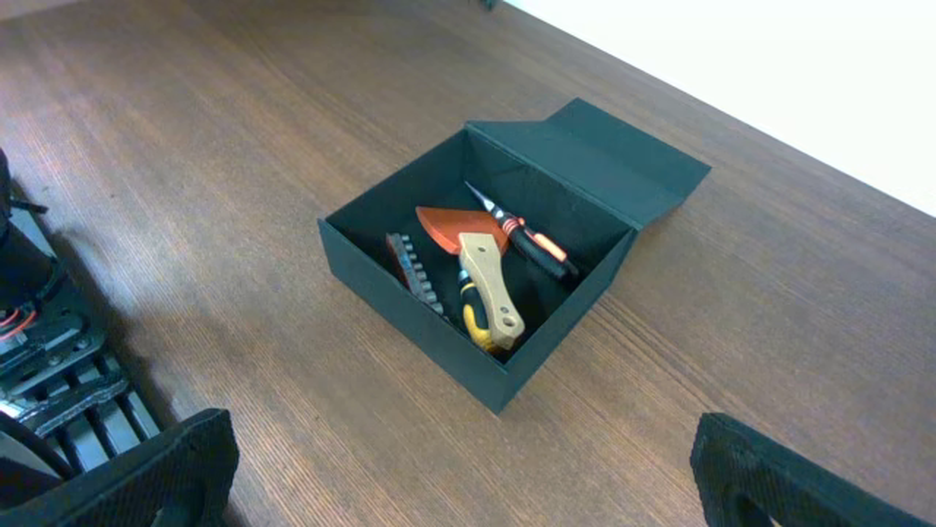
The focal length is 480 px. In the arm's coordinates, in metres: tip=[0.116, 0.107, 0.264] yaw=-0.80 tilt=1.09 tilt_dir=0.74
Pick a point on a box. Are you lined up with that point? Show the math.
Box: at (574, 170)
Spot straight below the gripper: below the image
Error right in the image ≈ 0.120 m
Error up in the image ≈ 0.328 m
Image right, in the arm's axes = (cos(yaw), sin(yaw)) = (cos(-0.80), sin(-0.80)) = (0.697, -0.717)
Image up, in the arm's axes = (-sin(yaw), cos(yaw)) = (0.717, 0.697)
Move = error right × image right + error up × image up = 0.120 × (0.697, -0.717) + 0.328 × (0.717, 0.697) = (0.319, 0.143) m
Target = tip + move = (0.116, 0.107) + (0.319, 0.143) = (0.435, 0.250) m
Length of the move = √(0.319² + 0.143²) = 0.350 m
Lined up (within 0.02 m)? 0.350 ≥ 0.02, so no
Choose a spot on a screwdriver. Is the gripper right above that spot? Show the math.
Screwdriver: at (537, 248)
Spot straight below the gripper: below the image
Error right in the image ≈ 0.083 m
Error up in the image ≈ 0.253 m
Image right, in the arm's axes = (cos(yaw), sin(yaw)) = (cos(-0.80), sin(-0.80)) = (0.697, -0.717)
Image up, in the arm's axes = (-sin(yaw), cos(yaw)) = (0.717, 0.697)
Move = error right × image right + error up × image up = 0.083 × (0.697, -0.717) + 0.253 × (0.717, 0.697) = (0.239, 0.117) m
Target = tip + move = (0.116, 0.107) + (0.239, 0.117) = (0.355, 0.224) m
Length of the move = √(0.239² + 0.117²) = 0.266 m
Lined up (within 0.02 m)? 0.266 ≥ 0.02, so no
